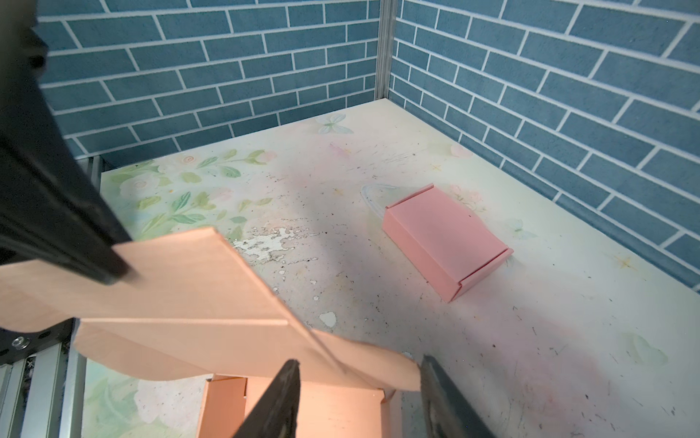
1. What is the depth gap between the gripper fingertips and the folded pink box near (x=443, y=239), along the approach direction only? In centimetres, please. Reply in plain English.
23.8 cm along the approach axis.
2. is the gripper right of the folded pink box near (x=443, y=239)
Answer yes or no.
No.
